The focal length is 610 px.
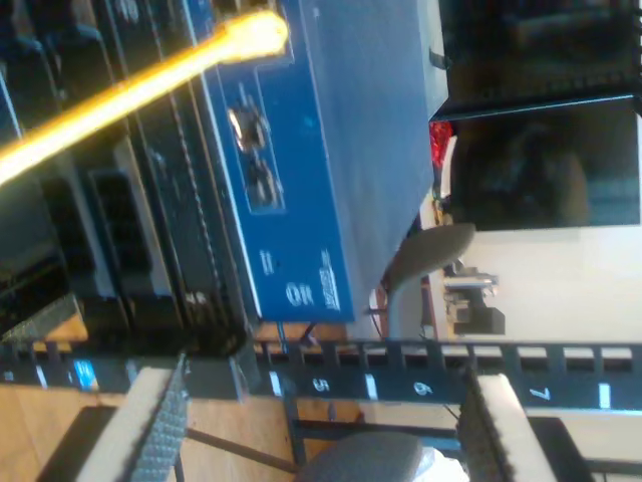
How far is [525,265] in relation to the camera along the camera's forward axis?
9.629 ft

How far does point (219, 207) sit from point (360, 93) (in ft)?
0.271

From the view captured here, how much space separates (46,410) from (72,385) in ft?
2.928

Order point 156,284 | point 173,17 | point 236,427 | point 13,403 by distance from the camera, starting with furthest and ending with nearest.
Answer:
point 236,427
point 13,403
point 156,284
point 173,17

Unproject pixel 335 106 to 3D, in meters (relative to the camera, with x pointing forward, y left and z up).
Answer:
(0.243, -0.003, 0.052)

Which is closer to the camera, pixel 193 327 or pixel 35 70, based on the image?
pixel 35 70

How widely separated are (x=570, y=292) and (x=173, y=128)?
294.9cm

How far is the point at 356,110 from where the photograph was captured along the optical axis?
0.881 feet

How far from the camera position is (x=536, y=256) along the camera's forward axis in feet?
9.522

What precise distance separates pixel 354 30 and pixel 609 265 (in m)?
2.846

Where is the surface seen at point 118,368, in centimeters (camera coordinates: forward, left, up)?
(28.1, 9.6, -5.9)

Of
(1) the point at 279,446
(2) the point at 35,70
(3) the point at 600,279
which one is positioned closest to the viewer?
(2) the point at 35,70

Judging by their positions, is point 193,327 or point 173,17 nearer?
point 173,17

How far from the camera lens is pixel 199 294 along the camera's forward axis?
0.267 m

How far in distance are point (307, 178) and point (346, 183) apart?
0.021 metres

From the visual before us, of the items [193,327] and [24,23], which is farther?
[193,327]

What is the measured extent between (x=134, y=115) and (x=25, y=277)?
0.636 feet

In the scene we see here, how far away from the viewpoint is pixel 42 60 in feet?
0.786

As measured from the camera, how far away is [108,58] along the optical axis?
0.232 m

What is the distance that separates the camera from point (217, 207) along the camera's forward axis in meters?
0.248

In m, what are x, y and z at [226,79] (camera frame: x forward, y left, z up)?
(0.232, 0.039, 0.060)

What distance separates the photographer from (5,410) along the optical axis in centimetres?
99.3

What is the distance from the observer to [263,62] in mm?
226
